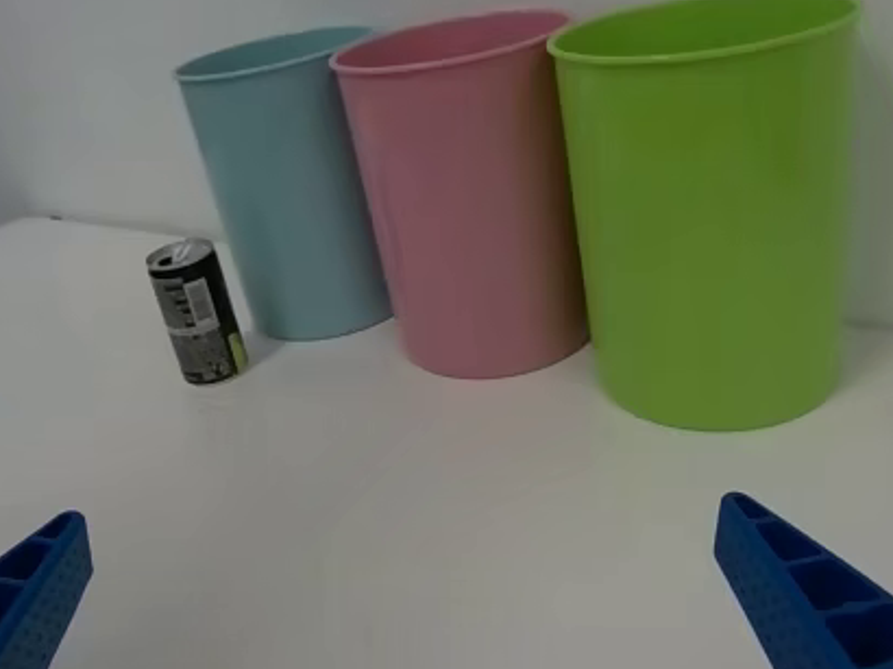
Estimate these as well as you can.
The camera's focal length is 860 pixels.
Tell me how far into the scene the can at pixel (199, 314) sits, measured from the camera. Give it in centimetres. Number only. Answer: 63.5
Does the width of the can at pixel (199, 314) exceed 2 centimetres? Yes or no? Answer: yes
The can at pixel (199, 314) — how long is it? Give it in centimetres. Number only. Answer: 11.2
